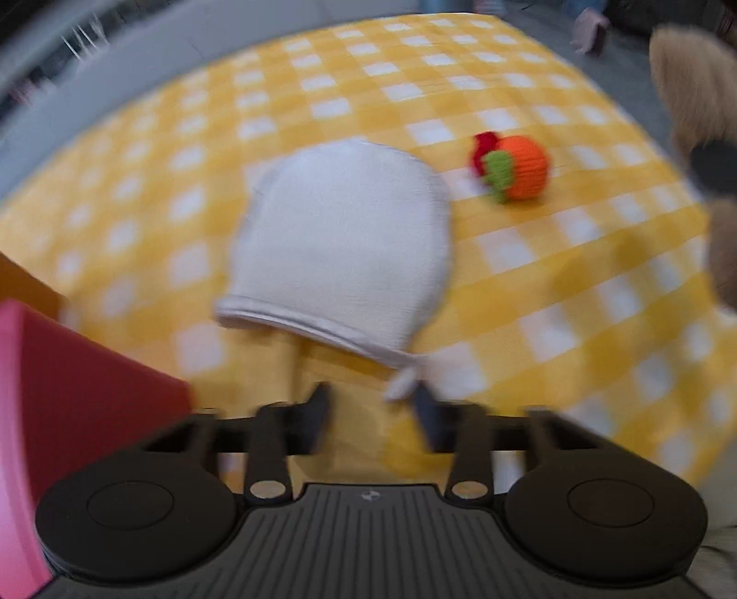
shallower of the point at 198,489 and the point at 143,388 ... the point at 198,489
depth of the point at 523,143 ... 0.17 metres
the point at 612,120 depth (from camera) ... 0.24 metres
